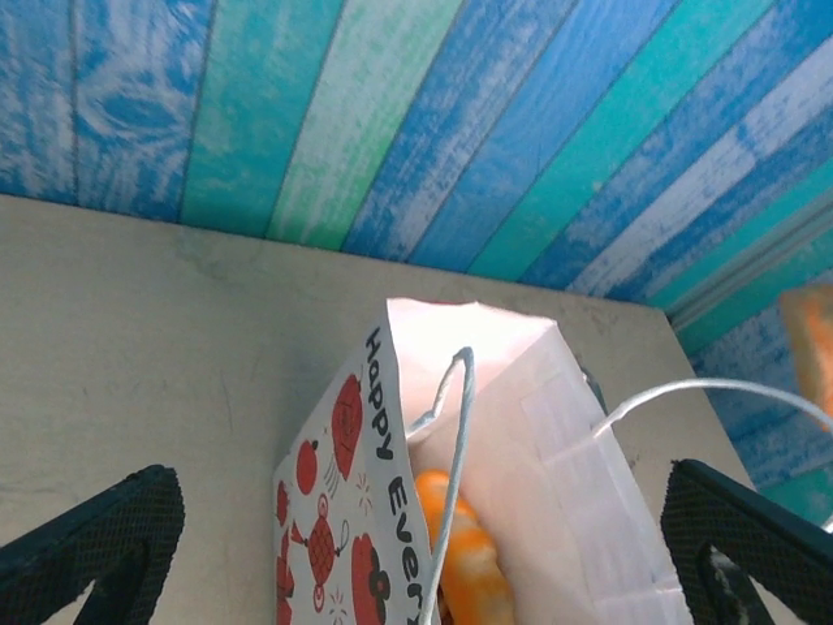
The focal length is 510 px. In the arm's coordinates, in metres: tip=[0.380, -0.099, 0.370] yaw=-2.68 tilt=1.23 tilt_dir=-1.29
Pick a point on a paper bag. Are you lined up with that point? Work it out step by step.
Paper bag: pixel (551, 488)
Spot straight below the gripper: below the image
Error right in the image ~ 0.152 m
Error up in the image ~ 0.076 m
Image right, in the arm's axes = (cos(yaw), sin(yaw)) = (cos(-2.68), sin(-2.68)) = (-0.895, -0.445)
Image up, in the arm's axes = (-sin(yaw), cos(yaw)) = (0.445, -0.895)
Move = error right * image right + error up * image up = 0.152 * (-0.895, -0.445) + 0.076 * (0.445, -0.895) = (-0.102, -0.136) m
Target = tip + move = (0.380, -0.099) + (-0.102, -0.136) = (0.278, -0.235) m
Distance to move = sqrt((-0.102)**2 + (-0.136)**2) = 0.170 m
Lined up (within 0.02 m)? 0.170 >= 0.02, so no
